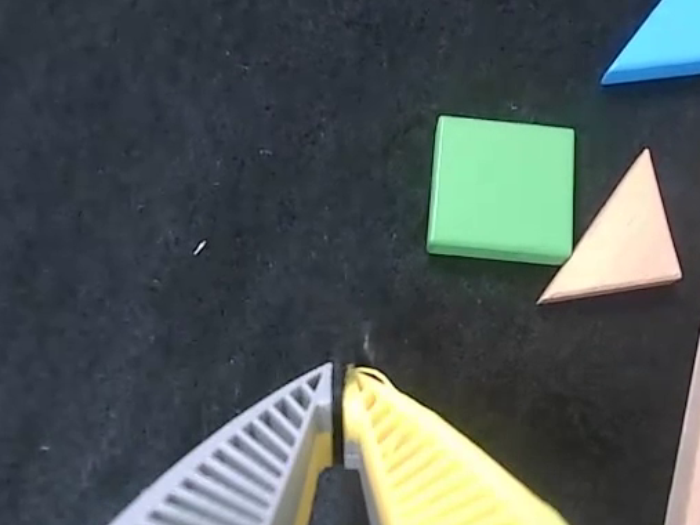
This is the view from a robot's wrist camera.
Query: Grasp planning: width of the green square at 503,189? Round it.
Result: Roughly 3cm.
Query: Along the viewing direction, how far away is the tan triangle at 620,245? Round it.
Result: Roughly 15cm.
